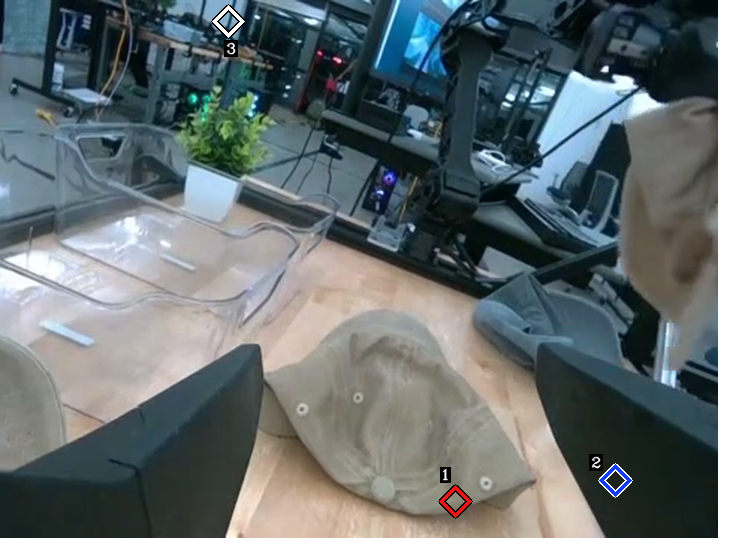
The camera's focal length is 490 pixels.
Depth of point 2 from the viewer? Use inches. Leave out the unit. 3.1
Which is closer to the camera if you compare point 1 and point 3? point 1
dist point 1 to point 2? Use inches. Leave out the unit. 10.1
